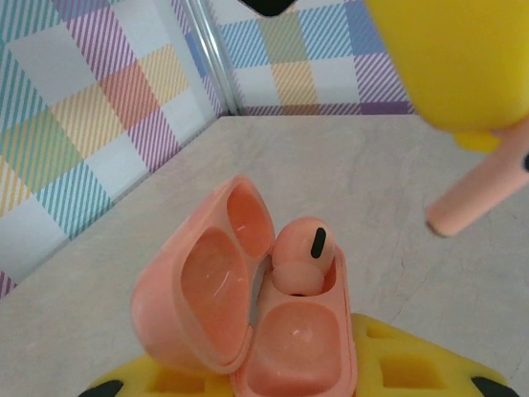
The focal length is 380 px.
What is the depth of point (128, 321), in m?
0.385
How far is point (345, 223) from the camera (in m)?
0.422
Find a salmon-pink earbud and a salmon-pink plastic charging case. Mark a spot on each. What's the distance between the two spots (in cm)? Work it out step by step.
Salmon-pink earbud: at (304, 246), depth ≈ 8.8 cm
Salmon-pink plastic charging case: at (211, 313), depth ≈ 6.7 cm
Offset across the image ≈ 2.0 cm
Depth offset = 8.8 - 6.7 = 2.1 cm
Total distance = √(offset across the image² + depth offset²) = √(2.0² + 2.1²) = 2.9 cm
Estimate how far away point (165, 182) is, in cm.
61.5
